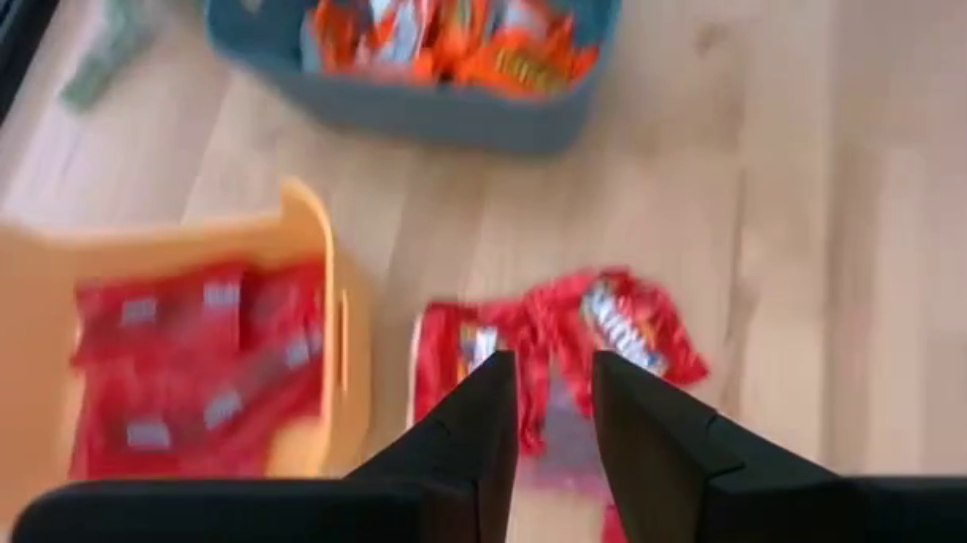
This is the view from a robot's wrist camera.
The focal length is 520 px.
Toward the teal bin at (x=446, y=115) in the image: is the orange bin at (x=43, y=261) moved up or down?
up
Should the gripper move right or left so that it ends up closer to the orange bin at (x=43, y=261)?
left
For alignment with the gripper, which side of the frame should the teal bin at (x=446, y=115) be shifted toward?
right
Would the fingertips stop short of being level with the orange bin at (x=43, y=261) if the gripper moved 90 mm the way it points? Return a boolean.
true
